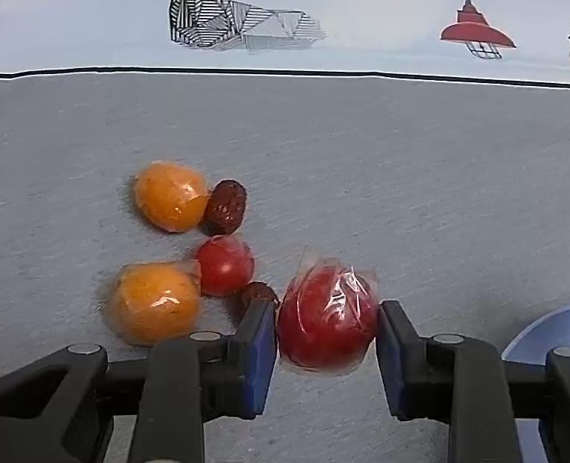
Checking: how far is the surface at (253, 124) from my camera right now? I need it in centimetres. Its depth is about 35.8 cm.
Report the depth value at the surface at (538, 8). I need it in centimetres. About 49.2 cm.
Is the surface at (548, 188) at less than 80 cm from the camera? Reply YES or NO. YES
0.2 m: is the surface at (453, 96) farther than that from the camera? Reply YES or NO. YES
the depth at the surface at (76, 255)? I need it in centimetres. About 27.9 cm from the camera.
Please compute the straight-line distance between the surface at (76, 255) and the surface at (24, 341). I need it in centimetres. About 5.5 cm, straight-line.
